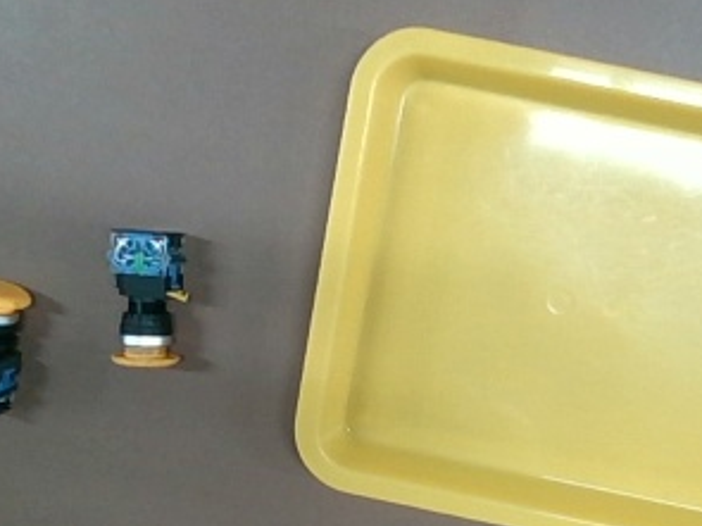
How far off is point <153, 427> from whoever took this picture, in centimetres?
58
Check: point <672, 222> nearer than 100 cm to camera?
Yep
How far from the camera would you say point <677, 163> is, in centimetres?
51
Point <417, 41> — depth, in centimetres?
50
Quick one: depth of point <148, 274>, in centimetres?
55
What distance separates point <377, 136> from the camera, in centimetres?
52
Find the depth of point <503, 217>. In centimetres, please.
53
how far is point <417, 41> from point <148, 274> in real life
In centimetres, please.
20
